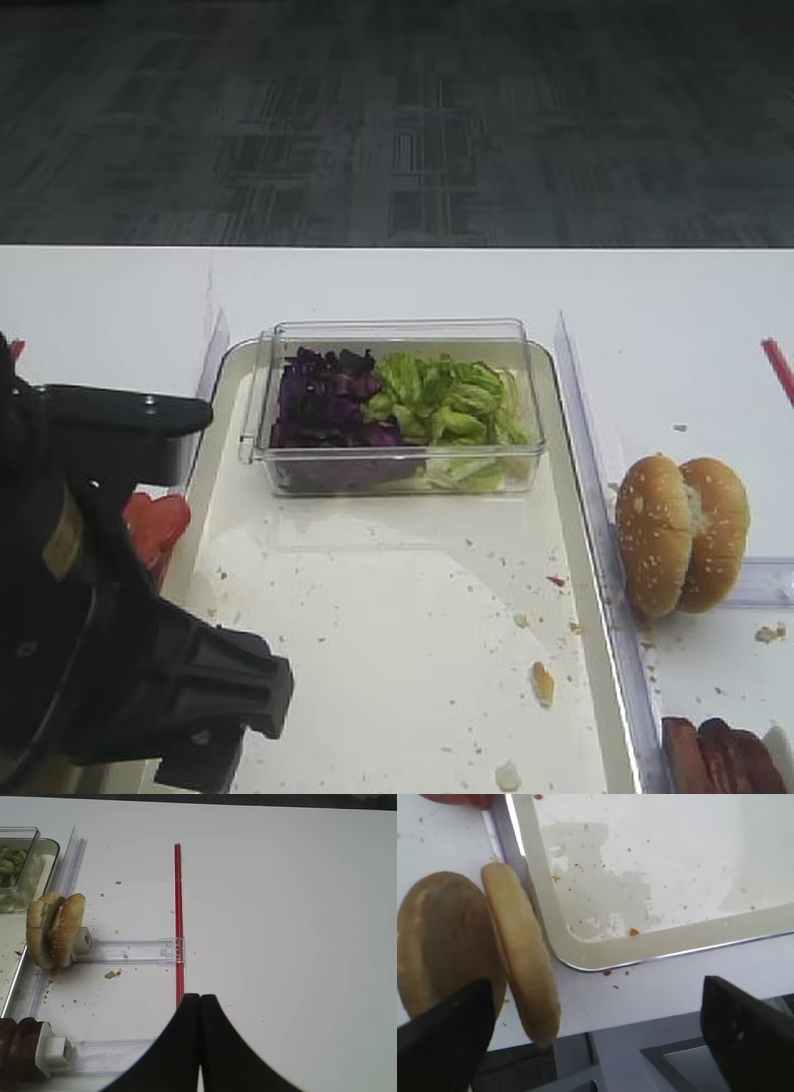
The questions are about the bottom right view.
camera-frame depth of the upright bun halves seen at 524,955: 112 millimeters
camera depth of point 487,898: 122 millimeters
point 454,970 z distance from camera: 134 millimeters
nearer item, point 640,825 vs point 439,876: point 439,876
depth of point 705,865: 200 millimeters
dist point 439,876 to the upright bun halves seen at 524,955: 61 millimeters
